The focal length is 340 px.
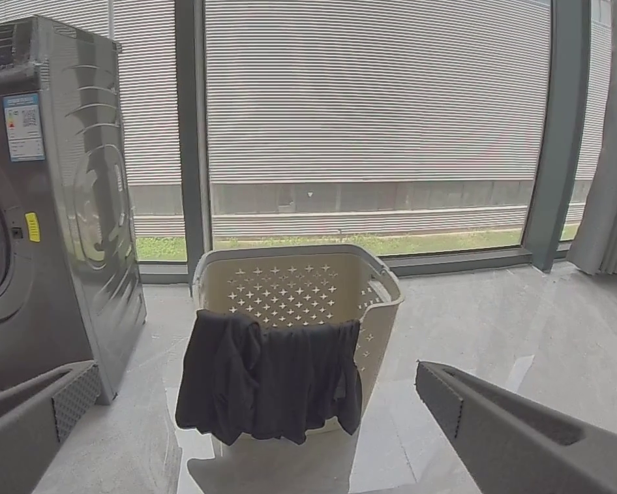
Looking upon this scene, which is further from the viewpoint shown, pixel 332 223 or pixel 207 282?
pixel 332 223

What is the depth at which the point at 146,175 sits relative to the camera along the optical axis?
1066mm

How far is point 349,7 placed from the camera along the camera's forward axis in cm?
96.7

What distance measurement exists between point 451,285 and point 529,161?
0.655 meters

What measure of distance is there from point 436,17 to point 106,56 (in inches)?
43.23

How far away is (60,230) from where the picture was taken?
1.607ft

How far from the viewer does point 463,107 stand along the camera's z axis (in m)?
1.203

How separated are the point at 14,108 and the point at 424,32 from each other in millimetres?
1240

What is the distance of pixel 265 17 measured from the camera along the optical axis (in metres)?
0.935

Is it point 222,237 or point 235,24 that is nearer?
point 235,24

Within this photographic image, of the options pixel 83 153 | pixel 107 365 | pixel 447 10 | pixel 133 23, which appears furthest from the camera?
pixel 447 10

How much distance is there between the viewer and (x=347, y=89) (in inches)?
42.85

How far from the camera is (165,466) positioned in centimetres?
60.3

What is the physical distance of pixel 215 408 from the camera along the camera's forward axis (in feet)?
1.859

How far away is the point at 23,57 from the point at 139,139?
2.248ft

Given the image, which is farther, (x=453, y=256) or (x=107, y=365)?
(x=453, y=256)

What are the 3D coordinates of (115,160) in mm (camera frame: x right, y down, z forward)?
(-465, -203, 716)

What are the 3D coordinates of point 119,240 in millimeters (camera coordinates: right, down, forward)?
(-472, -6, 774)

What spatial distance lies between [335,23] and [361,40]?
10.4 cm

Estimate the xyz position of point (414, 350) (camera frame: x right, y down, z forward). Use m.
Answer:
(0.315, 0.305, 0.996)

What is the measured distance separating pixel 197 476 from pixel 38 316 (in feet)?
1.487

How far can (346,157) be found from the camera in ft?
3.940

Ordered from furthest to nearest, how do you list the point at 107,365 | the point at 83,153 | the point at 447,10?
the point at 447,10
the point at 107,365
the point at 83,153
